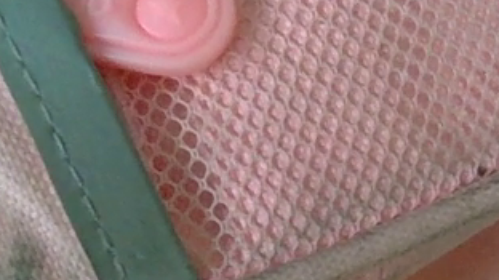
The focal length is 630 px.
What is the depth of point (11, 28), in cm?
7.4
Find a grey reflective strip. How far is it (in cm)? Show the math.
Location: (45, 71)
Opposite edges: (0, 71), (79, 35)
Size in the image = √((79 - 0)² + (71 - 35)²) = 87 px
Physical size ≈ 1.0 cm
Distance from the camera = focal length × physical size / size in the image = 630 × 1.0 / 87 = 7.2 cm
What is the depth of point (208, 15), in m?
0.08
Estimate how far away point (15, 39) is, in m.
0.07
